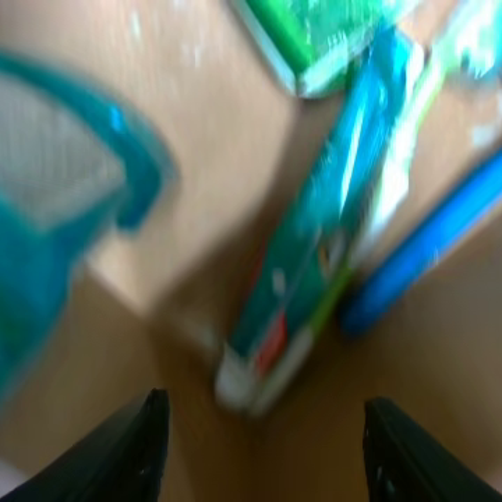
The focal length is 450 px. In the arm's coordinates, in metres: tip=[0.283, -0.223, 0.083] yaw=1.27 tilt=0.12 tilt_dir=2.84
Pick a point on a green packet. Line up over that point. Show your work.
Green packet: at (313, 34)
Where the gripper would land: (261, 278)
Error right in the picture ≈ 0.014 m
Error up in the picture ≈ 0.080 m
Picture right, in the arm's axes = (cos(yaw), sin(yaw)) = (cos(1.27), sin(1.27)) = (0.296, 0.955)
Picture up, in the arm's axes = (-sin(yaw), cos(yaw)) = (-0.955, 0.296)
Move = error right × picture right + error up × picture up = 0.014 × (0.296, 0.955) + 0.080 × (-0.955, 0.296) = (-0.072, 0.037) m
New position = tip + move = (0.283, -0.223) + (-0.072, 0.037) = (0.211, -0.186) m
Distance to move = √((-0.072)² + 0.037²) = 0.081 m
Lined up before moving (within 0.02 m)? 0.081 ≥ 0.02, so no
